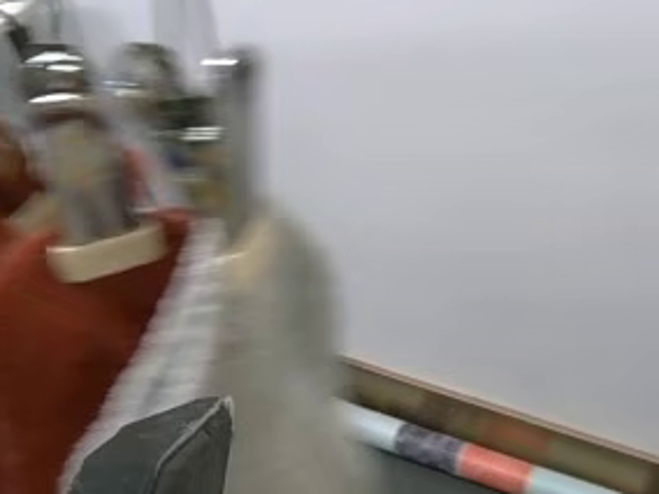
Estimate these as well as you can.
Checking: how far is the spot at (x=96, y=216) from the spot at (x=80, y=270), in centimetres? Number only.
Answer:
1
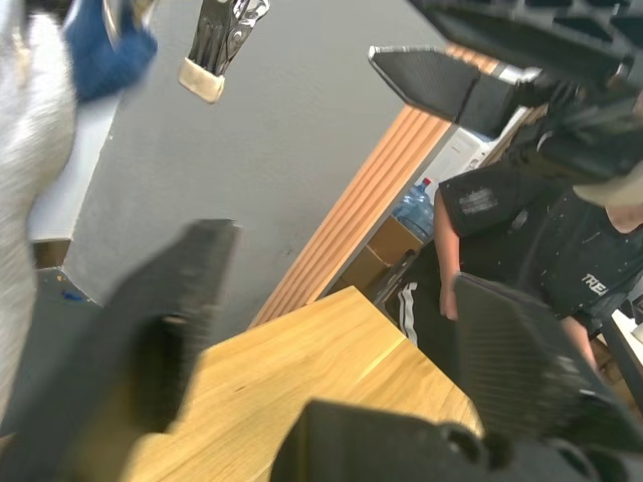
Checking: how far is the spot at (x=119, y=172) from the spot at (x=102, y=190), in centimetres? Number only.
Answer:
8
